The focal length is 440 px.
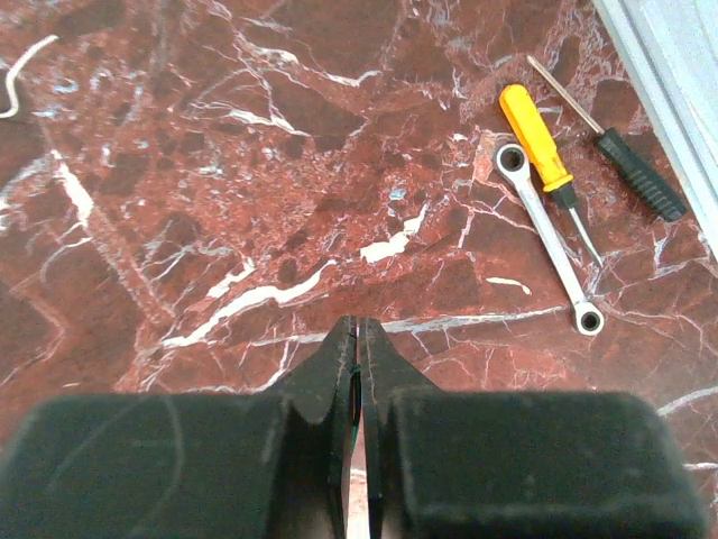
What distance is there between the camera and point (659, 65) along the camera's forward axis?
0.297 meters

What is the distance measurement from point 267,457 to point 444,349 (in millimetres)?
273

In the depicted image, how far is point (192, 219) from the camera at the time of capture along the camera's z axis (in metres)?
0.289

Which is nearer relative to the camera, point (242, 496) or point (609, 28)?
point (242, 496)

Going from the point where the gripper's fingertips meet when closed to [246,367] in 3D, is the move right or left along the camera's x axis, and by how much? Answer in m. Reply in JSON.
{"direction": "left", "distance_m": 0.071}

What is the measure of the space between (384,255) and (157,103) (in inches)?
7.07

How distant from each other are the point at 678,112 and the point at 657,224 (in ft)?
0.253

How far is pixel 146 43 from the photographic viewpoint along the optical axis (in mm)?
287

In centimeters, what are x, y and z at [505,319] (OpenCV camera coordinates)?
(9.7, 3.1, 29.5)

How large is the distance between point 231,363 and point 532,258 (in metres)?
0.213

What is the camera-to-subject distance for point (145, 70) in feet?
0.941

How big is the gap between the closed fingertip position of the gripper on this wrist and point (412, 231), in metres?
0.156

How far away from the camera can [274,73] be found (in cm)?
29.0

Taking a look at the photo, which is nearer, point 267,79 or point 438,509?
point 438,509

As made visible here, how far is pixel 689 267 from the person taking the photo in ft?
0.977

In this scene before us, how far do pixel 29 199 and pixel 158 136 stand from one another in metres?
0.094

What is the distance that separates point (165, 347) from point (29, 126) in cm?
17.0

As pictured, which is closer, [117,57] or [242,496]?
[242,496]

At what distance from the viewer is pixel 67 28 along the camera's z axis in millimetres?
285

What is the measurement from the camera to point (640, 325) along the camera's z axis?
29.8 cm

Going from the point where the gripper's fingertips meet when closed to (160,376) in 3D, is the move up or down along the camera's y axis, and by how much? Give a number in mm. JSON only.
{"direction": "down", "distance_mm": 51}

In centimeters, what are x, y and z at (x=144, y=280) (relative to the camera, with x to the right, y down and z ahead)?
(-14.3, 0.5, 28.8)

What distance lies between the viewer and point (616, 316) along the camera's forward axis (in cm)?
29.7

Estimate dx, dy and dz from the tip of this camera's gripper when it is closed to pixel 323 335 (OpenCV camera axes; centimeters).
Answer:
(-2.0, 2.3, 14.3)

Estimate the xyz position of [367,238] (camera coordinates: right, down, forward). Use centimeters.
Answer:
(0.4, -2.3, 29.3)
